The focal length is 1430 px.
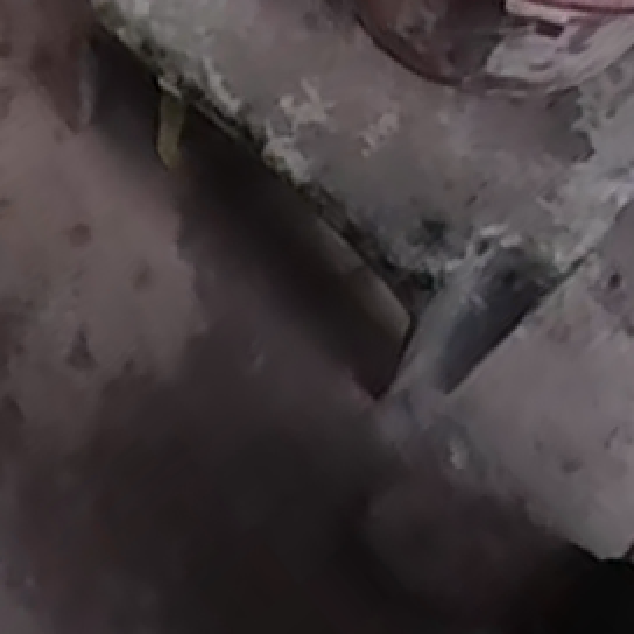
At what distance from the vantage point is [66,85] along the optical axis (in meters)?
1.331

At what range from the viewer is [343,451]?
128.5 cm

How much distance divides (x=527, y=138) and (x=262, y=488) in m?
0.502

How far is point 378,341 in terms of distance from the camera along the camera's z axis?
1.277 m

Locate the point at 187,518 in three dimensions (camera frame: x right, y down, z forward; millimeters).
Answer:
(-117, 181, 1304)

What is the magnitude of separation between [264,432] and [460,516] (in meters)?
0.186

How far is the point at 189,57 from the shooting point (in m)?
0.882

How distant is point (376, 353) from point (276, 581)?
0.223m

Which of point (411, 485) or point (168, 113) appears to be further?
point (411, 485)

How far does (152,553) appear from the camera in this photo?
1.304 meters

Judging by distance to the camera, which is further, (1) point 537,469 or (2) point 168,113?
(1) point 537,469

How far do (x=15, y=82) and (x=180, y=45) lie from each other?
19.21 inches

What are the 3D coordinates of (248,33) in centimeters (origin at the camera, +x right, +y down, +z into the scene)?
(-4.4, -18.3, 91.2)

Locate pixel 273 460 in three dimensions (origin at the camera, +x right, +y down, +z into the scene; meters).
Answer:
(-0.039, 0.128, 1.296)

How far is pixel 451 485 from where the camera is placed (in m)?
1.268

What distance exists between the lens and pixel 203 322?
1309 millimetres

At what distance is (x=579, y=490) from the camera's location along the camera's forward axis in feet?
4.472

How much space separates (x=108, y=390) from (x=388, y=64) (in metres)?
0.504

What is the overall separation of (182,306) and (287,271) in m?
0.116

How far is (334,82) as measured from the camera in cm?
91.3
